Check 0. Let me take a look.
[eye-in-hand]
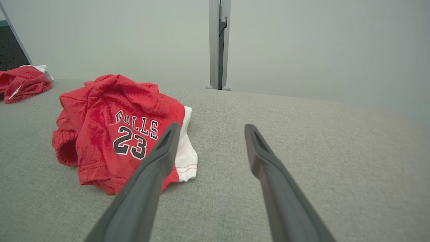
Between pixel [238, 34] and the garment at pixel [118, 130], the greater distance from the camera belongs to pixel [238, 34].
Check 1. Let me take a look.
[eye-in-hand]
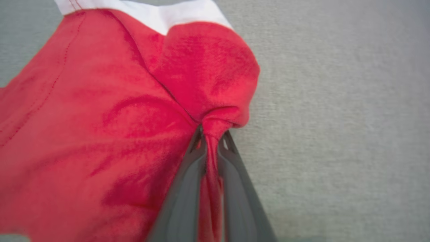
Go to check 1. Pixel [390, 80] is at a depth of one hundred forty-four millimetres.
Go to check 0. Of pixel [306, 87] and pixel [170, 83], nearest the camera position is pixel [306, 87].
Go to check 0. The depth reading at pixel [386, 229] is one hundred forty millimetres.
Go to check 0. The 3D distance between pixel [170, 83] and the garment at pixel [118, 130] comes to six hundred five millimetres.
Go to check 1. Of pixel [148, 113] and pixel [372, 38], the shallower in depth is pixel [148, 113].
